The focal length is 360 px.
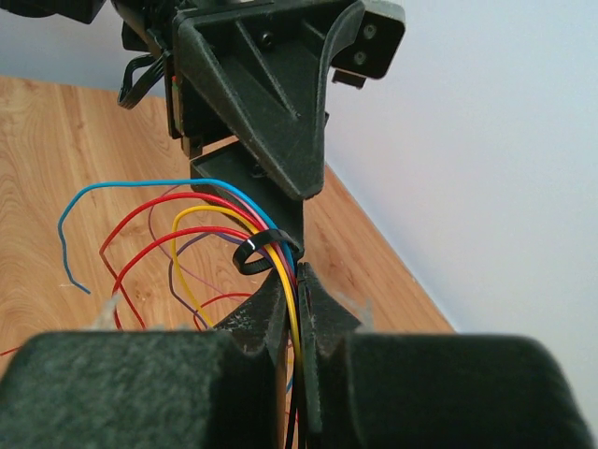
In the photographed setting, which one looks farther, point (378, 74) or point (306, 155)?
point (378, 74)

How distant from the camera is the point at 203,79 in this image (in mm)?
140

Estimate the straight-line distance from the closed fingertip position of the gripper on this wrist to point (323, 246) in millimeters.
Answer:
432

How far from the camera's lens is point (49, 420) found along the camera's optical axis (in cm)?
2.9

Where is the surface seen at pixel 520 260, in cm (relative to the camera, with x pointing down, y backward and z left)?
(5.5, -51.9, -32.3)

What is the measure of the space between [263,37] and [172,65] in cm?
4.4

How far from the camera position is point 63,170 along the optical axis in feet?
1.50

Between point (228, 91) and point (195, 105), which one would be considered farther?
point (195, 105)

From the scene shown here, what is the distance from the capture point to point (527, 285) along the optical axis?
514mm

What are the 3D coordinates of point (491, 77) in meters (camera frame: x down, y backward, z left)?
(-0.216, -0.536, -0.292)

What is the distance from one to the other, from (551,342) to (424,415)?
0.01 m

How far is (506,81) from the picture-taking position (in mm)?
521

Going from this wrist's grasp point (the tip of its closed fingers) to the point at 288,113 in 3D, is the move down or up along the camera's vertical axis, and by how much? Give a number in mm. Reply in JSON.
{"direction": "up", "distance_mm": 62}

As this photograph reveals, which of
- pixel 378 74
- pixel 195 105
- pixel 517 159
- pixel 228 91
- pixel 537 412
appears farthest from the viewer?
pixel 517 159

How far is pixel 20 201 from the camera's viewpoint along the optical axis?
1.316ft

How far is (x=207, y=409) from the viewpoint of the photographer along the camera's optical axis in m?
0.03

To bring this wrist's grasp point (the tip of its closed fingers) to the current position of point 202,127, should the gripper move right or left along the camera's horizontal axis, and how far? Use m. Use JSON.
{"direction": "left", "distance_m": 0.041}

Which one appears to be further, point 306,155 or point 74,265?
point 74,265

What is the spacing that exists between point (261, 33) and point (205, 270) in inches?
13.25

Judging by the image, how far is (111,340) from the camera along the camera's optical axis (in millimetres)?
33

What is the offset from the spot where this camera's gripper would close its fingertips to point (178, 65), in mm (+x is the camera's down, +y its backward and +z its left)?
(-84, 0, 42)

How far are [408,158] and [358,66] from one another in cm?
44.4

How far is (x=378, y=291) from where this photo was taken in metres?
0.56

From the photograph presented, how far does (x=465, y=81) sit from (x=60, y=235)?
59.7 centimetres

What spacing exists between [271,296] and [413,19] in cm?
68.0

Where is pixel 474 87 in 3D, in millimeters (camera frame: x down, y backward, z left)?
(-208, -557, -275)

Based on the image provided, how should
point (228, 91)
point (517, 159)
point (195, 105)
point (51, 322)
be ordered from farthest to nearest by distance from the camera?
point (517, 159), point (51, 322), point (195, 105), point (228, 91)
